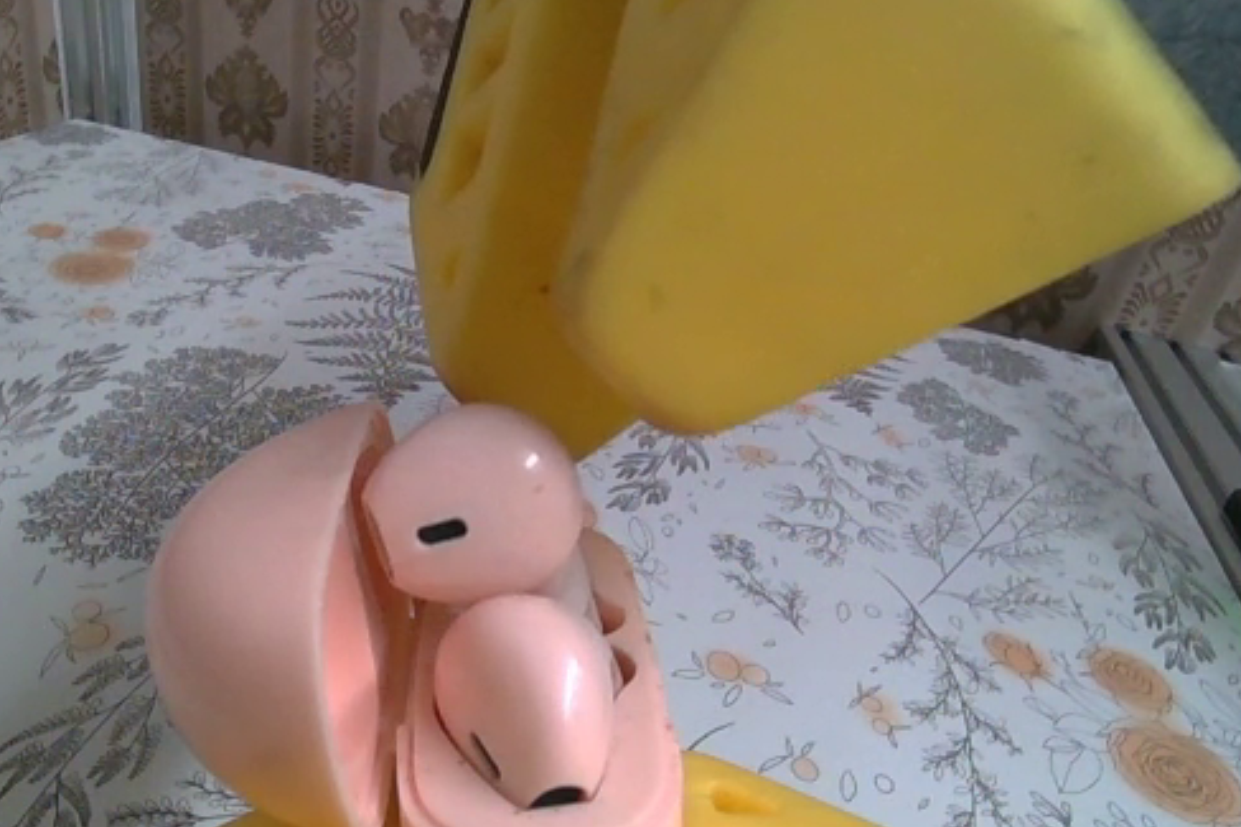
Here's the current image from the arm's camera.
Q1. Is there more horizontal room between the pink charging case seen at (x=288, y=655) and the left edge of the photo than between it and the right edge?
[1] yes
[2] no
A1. 2

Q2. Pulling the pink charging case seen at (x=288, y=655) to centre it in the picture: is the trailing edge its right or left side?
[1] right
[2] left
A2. 2

